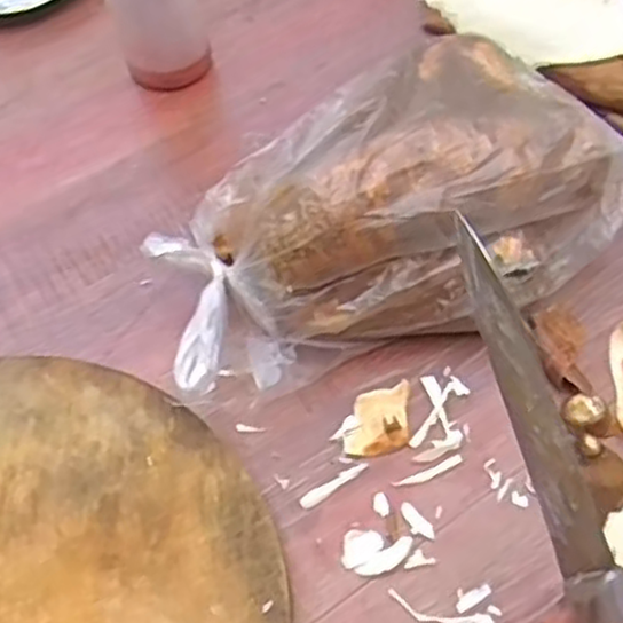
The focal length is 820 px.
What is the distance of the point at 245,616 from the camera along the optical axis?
0.31m

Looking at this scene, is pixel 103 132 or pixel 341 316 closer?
pixel 341 316

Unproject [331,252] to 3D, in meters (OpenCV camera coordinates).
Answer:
(0.008, -0.024, 0.337)

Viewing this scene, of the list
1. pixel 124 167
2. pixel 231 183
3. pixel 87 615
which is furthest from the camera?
pixel 124 167

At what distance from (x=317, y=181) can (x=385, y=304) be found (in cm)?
6.0

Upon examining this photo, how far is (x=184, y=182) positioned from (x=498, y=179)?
174 mm

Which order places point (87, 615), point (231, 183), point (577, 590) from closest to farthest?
point (577, 590), point (87, 615), point (231, 183)

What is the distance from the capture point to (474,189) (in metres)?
0.34

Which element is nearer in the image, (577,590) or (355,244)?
(577,590)

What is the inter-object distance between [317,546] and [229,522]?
0.04 metres

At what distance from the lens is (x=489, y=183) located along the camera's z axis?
0.34 meters

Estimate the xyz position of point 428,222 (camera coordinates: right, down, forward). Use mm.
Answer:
(49, -37, 341)

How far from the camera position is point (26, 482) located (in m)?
0.34

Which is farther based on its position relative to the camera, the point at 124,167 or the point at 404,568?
the point at 124,167

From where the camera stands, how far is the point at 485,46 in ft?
1.29

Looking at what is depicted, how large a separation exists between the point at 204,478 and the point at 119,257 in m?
0.13

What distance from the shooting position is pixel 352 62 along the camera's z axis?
1.551 ft

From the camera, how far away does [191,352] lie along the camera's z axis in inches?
13.41

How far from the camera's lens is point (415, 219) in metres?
0.34

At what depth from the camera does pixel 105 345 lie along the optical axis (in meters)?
0.39

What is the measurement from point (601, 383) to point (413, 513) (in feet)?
0.35

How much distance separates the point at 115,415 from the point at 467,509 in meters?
0.15

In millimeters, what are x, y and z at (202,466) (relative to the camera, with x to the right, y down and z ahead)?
(-44, 63, 339)
